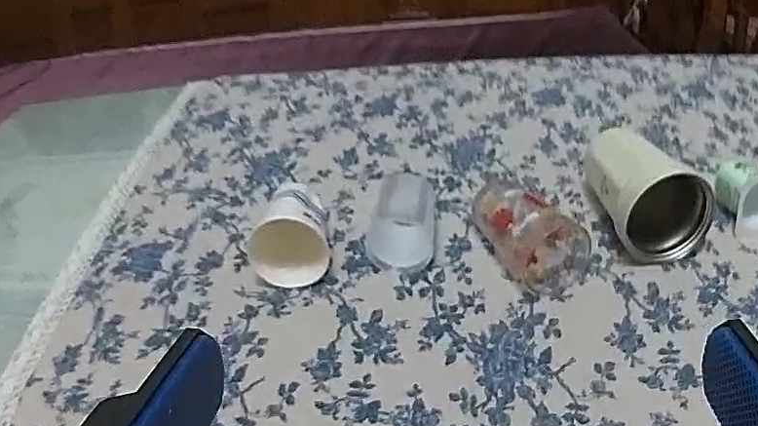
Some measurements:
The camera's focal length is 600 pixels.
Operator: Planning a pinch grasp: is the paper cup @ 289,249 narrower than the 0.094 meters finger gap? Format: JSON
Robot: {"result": true}
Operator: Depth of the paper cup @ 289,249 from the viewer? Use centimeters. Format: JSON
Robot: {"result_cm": 48.8}
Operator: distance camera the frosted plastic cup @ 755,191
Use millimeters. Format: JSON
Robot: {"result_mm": 535}
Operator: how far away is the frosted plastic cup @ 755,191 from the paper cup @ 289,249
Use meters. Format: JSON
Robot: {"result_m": 0.436}
